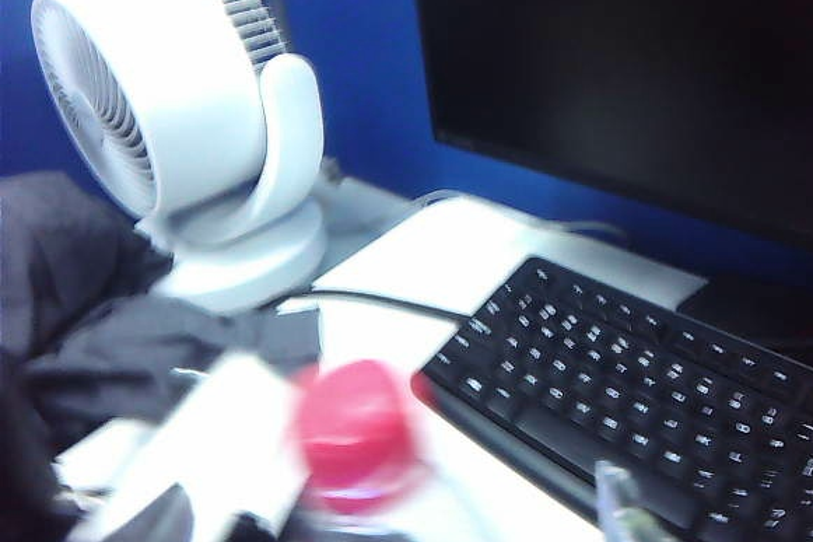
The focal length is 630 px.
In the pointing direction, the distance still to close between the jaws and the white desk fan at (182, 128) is 38.3 centimetres.
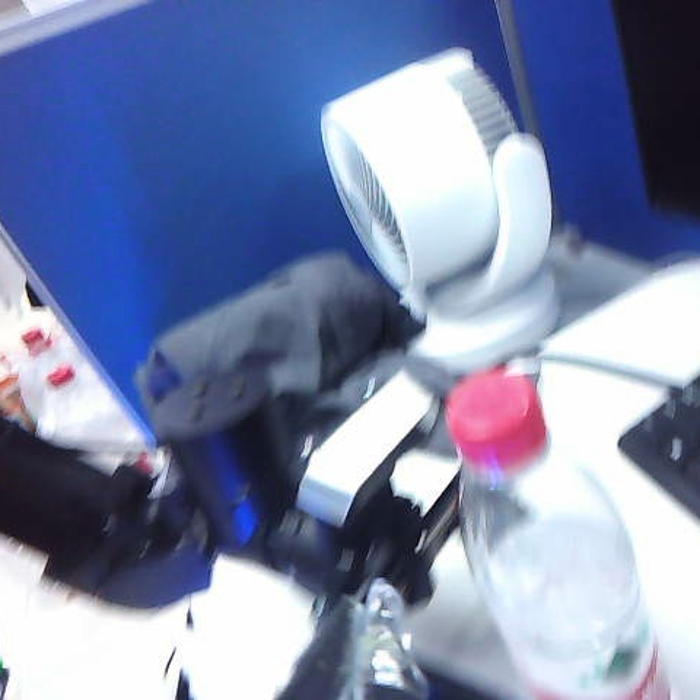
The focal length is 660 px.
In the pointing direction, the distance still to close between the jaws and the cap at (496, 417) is 9.8 centimetres.
